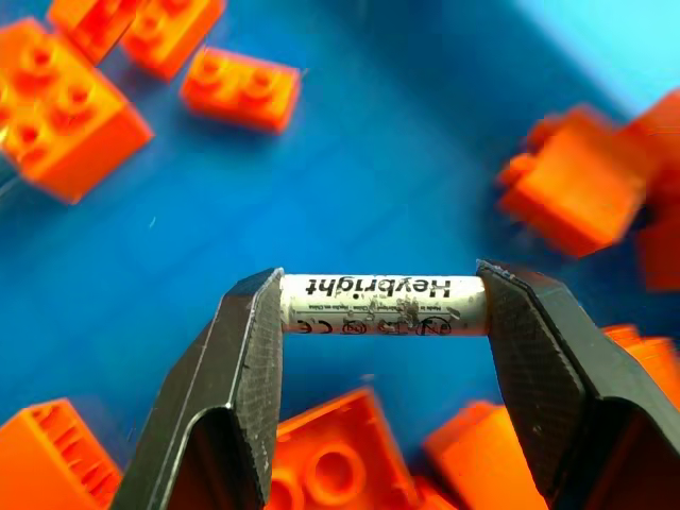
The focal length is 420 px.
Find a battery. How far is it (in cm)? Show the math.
Location: (378, 303)
Edges: (382, 334), (383, 276)
Span in pixels = sqrt((383 - 382)^2 + (334 - 276)^2) = 58 px
Real span ≈ 1.4 cm
Distance from the camera = focal length * real span / span in pixels = 420 * 1.4 / 58 = 10.1 cm
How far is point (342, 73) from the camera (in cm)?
13.8
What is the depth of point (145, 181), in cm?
12.8
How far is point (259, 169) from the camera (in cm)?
13.0
